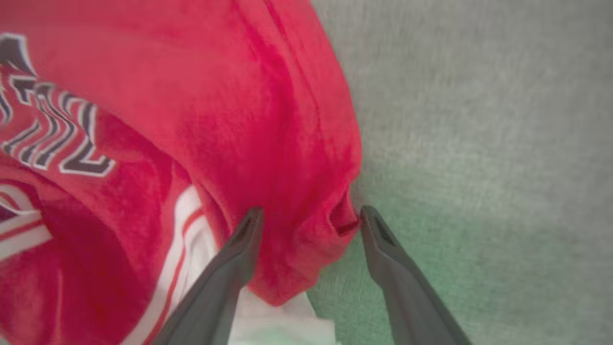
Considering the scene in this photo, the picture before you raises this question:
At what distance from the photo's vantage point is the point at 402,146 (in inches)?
4.22

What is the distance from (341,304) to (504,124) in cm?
11.0

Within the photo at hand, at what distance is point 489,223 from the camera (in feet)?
0.33

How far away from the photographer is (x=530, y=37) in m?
0.10

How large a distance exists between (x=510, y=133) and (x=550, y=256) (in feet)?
0.18

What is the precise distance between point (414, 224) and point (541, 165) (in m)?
0.06

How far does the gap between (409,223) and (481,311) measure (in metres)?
0.05

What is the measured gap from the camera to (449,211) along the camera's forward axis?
0.10 m

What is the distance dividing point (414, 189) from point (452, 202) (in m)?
0.02

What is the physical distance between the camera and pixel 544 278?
0.10 metres

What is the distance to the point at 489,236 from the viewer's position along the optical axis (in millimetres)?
101

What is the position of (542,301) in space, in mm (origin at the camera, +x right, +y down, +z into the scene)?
(102, 56, 98)

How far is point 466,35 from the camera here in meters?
0.10

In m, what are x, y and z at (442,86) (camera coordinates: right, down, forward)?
(0.060, -0.038, 0.104)

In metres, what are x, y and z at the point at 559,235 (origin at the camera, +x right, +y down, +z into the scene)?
(0.107, 0.027, 0.096)

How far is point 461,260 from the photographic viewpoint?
0.10m

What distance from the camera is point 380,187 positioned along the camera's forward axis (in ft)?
0.36

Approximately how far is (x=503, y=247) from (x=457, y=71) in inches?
3.11
